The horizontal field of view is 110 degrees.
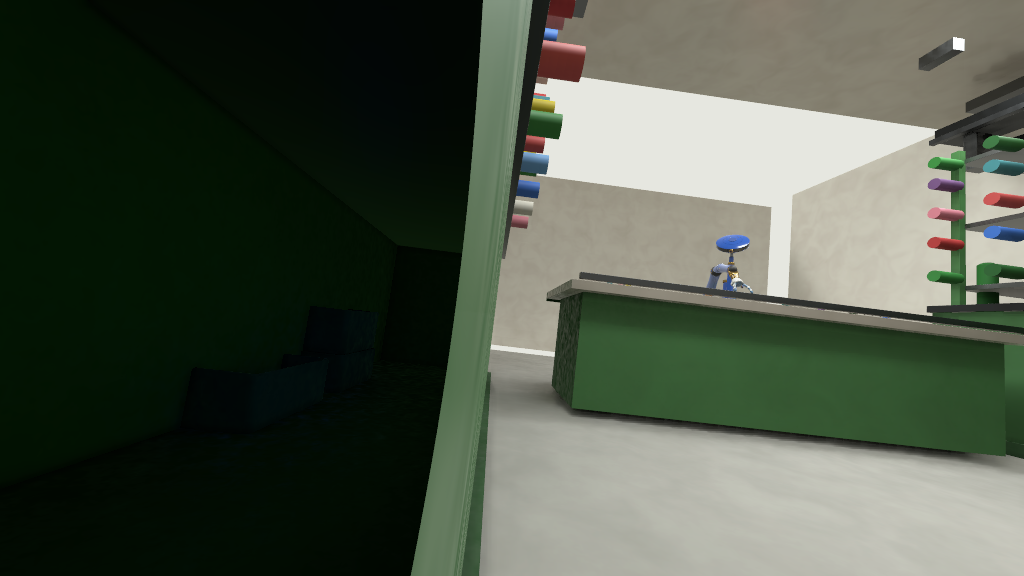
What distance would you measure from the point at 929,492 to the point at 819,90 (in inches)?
204.57

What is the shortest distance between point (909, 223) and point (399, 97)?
8039 millimetres

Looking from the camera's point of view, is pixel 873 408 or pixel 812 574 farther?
pixel 873 408

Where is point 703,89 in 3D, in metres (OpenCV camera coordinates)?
(2.654, -2.751, 5.004)

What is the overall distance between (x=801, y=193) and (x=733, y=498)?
8.933 m

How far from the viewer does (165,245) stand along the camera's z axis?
38.25 inches

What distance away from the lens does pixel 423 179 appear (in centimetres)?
150.4

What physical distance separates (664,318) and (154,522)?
2367mm

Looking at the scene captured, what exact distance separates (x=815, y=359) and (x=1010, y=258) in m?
4.754

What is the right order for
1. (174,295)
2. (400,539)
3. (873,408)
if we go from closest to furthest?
(400,539), (174,295), (873,408)

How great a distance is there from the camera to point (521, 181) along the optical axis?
2.239 metres

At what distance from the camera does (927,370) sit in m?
2.402

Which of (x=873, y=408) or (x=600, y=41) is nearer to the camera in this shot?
(x=873, y=408)

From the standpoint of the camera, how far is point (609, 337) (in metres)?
2.318

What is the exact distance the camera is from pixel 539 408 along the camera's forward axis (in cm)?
237.4

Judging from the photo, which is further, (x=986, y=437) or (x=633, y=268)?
(x=633, y=268)

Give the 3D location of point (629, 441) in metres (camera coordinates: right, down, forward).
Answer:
(0.608, 0.794, 1.867)

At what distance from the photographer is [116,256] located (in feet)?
2.794

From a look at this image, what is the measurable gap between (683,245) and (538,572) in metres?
8.989

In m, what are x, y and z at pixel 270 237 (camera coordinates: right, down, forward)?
(-0.939, -0.196, 1.403)

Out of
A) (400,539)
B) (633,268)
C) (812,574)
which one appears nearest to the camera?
(400,539)

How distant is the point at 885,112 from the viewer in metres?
5.027

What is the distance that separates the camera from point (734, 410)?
7.592 ft
